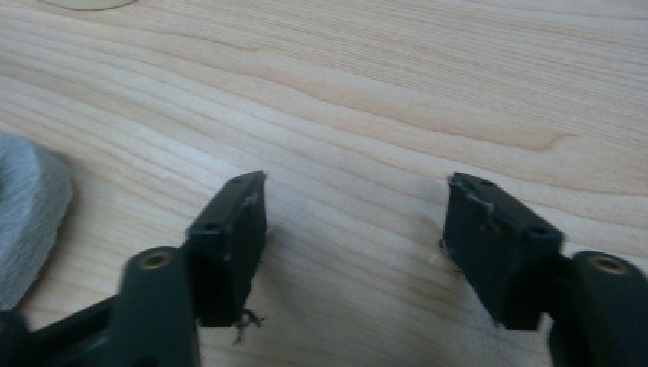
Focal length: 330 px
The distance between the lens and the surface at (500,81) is 0.14 meters.
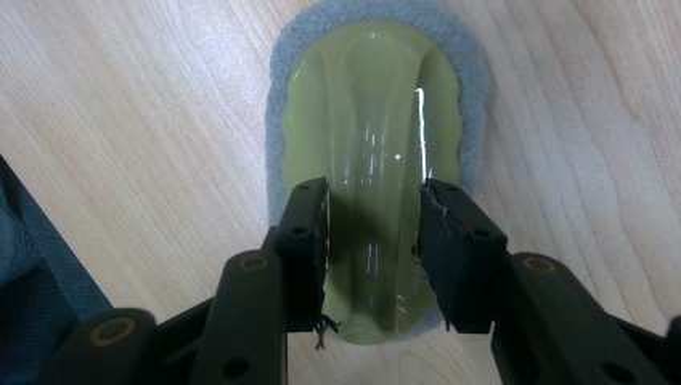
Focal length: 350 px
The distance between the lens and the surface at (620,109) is 0.14 meters.
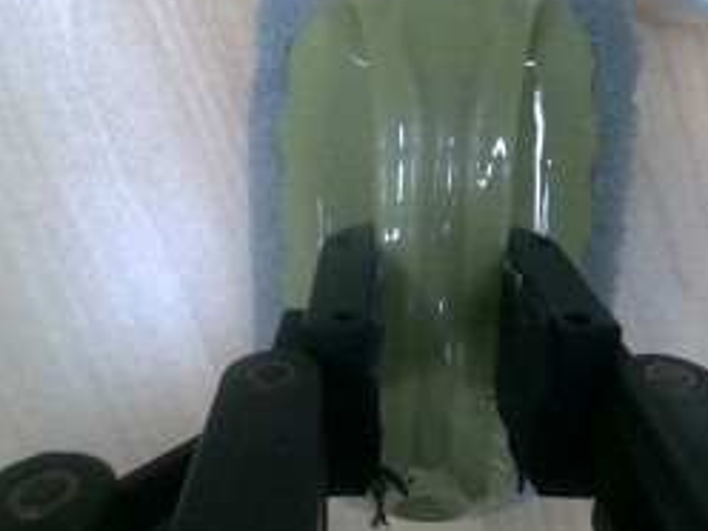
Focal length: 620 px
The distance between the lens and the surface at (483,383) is 0.09 meters.
